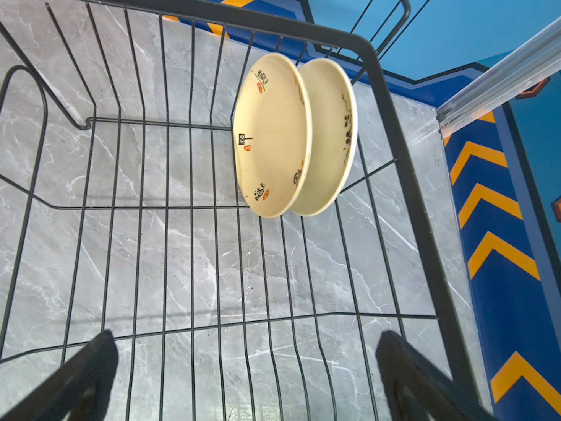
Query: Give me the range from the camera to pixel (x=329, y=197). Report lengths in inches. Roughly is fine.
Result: 10 inches
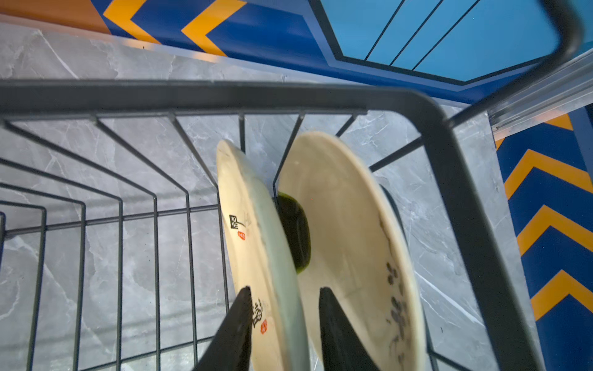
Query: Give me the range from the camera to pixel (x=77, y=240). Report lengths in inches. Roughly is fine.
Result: 7 inches
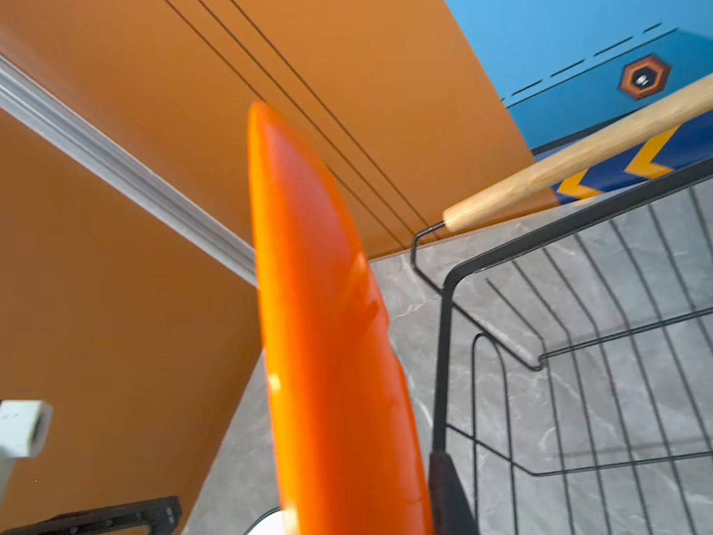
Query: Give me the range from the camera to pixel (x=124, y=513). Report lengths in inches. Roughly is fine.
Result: 10 inches
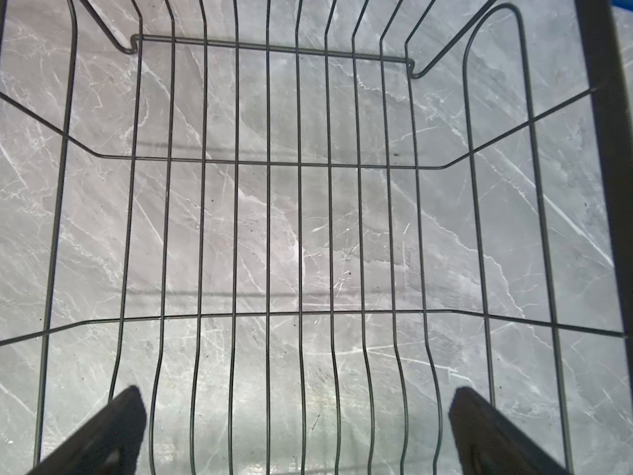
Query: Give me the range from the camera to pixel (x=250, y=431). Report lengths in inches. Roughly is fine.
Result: 10 inches
